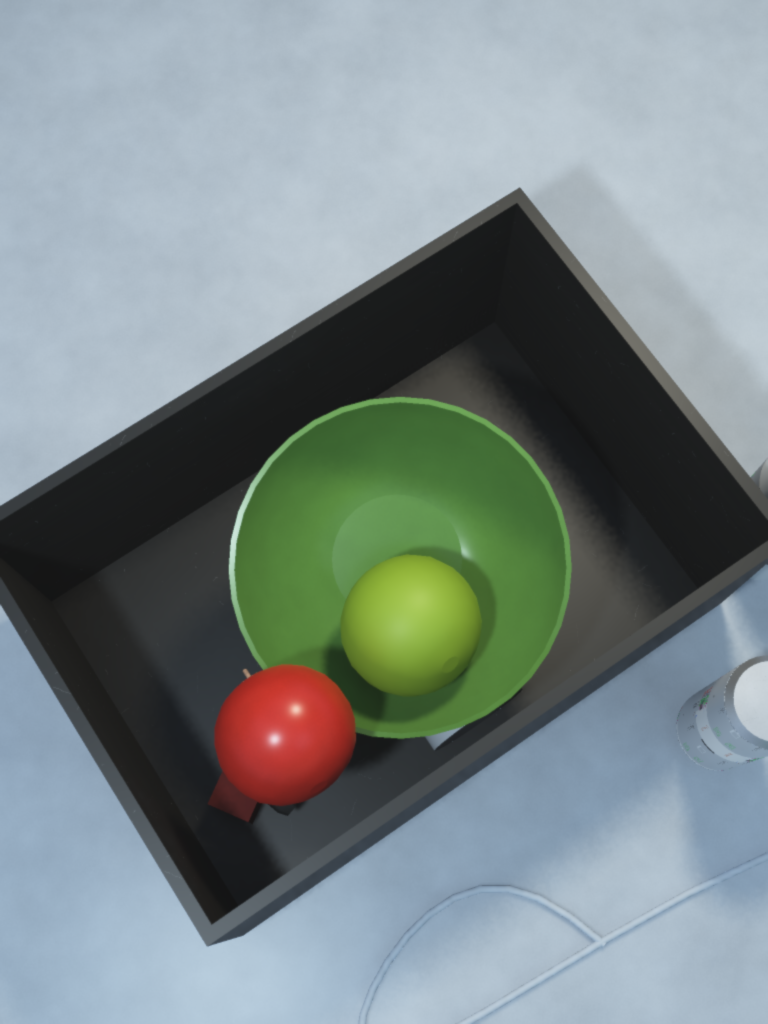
the depth at the bowl located at <385, 509>?
a: 378 mm b: 787 mm
-> b: 787 mm
Which is the closer of the two, point <543, 702> or point <118, 957>?
a: point <543, 702> b: point <118, 957>
-> a: point <543, 702>
Distance to point <643, 609> exceeds distance to the can located at <728, 718> by how much?
a: 37 mm b: 59 mm c: 146 mm d: 92 mm
-> c: 146 mm
